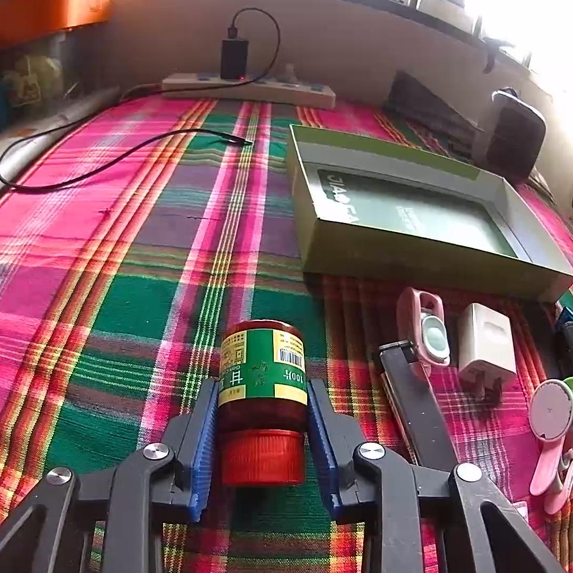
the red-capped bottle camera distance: 9.4 cm
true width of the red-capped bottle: 2.8 cm
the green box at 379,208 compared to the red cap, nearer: The red cap
